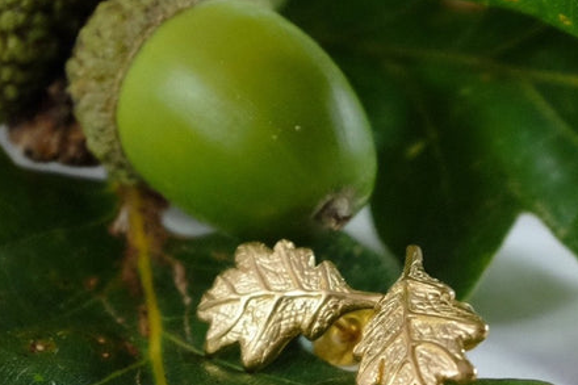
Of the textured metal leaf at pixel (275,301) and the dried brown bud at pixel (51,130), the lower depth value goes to the textured metal leaf.
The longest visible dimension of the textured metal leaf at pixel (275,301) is 0.01 metres.
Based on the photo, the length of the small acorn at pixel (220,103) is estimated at 0.02 metres.
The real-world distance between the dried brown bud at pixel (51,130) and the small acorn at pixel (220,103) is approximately 0.02 metres.
